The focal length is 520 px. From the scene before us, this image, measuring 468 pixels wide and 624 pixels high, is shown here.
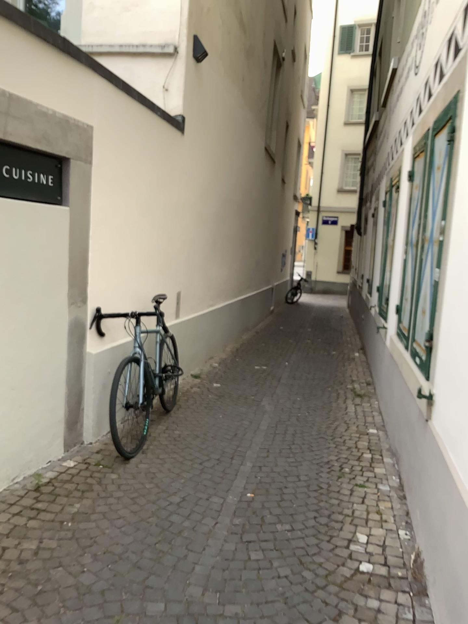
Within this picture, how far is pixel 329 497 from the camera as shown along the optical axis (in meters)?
3.15

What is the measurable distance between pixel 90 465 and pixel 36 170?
1.80 metres

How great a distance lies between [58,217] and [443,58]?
2.42 m

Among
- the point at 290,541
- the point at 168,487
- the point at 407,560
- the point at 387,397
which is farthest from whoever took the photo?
the point at 387,397

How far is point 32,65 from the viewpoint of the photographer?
9.06 ft

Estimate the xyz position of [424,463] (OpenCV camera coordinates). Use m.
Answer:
(0.91, 0.73, 2.52)

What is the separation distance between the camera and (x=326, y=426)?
4445 mm

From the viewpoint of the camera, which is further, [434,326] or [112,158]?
[112,158]

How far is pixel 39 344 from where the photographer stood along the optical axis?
305 centimetres

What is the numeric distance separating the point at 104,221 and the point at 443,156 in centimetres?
220

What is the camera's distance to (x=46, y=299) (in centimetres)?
308

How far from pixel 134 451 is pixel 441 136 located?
2.74 m

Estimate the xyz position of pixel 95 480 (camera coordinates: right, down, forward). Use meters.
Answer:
(-0.83, 1.01, 3.11)

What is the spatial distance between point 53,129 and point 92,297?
1105mm

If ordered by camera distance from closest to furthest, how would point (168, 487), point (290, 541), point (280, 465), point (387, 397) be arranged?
point (290, 541) < point (168, 487) < point (280, 465) < point (387, 397)

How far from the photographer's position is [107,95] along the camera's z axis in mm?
3561

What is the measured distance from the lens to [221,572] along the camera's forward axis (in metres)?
2.38

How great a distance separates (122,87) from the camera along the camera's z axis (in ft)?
12.3

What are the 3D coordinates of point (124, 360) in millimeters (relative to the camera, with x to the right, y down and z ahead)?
(-827, 378, 3922)

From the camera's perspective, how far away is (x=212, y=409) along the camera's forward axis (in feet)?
15.6

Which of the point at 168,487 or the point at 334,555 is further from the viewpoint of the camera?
the point at 168,487

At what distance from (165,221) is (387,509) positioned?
3017 mm

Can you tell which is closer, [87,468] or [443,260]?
[443,260]
